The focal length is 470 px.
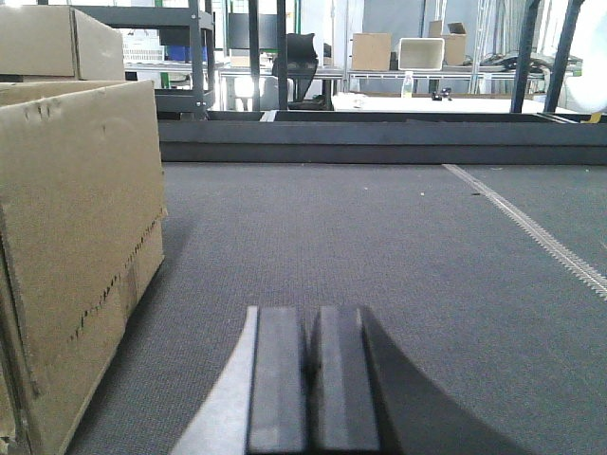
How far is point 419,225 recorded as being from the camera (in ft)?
2.07

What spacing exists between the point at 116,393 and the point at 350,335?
0.29 meters

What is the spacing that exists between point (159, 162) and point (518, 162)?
2.427 ft

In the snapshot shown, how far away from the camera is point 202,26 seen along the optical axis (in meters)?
1.53

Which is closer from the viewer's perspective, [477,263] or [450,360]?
[450,360]

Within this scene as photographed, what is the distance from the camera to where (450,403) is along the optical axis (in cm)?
7.8

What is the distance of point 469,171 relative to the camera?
0.87m

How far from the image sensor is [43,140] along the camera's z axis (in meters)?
0.25

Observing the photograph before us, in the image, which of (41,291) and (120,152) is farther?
(120,152)

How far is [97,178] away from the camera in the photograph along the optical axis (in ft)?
1.05

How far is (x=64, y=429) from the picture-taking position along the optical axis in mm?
280

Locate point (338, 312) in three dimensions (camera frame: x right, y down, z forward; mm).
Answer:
(8, 22, 104)

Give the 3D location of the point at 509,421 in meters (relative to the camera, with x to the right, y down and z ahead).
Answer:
(0.137, 0.138, 0.311)

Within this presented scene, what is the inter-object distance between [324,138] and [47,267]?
711 millimetres

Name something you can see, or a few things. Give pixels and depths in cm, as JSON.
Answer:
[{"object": "carton", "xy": [76, 246], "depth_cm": 28.8}]

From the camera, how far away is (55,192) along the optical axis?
26.1 cm

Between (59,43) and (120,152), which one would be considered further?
(59,43)

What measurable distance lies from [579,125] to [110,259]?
913 millimetres
